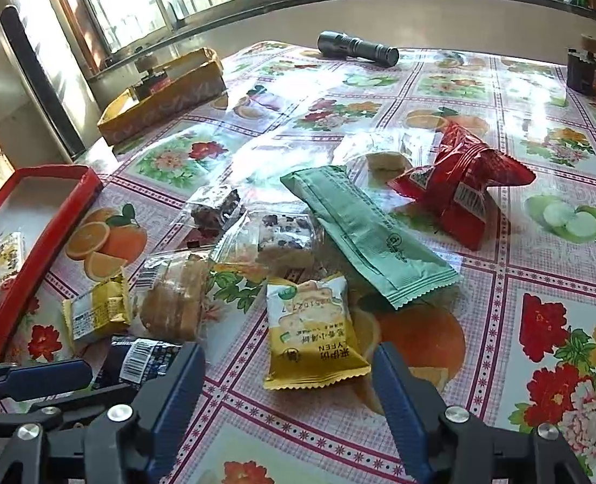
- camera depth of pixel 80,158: 415 millimetres
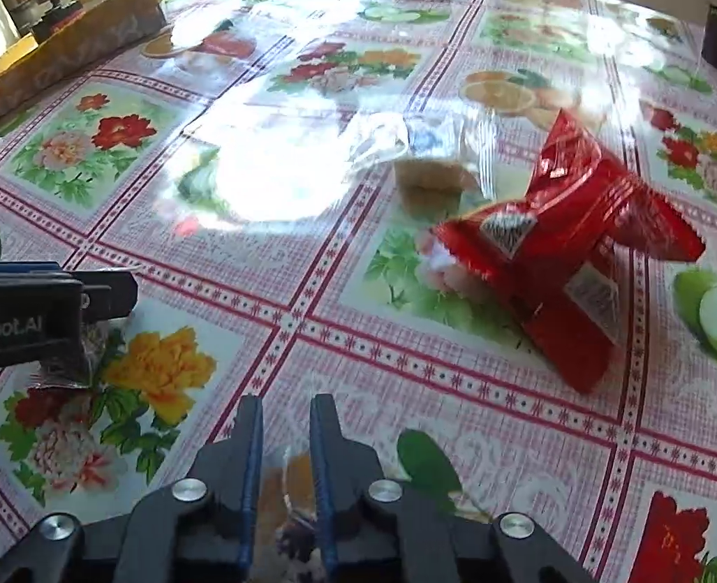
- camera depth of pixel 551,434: 117 millimetres
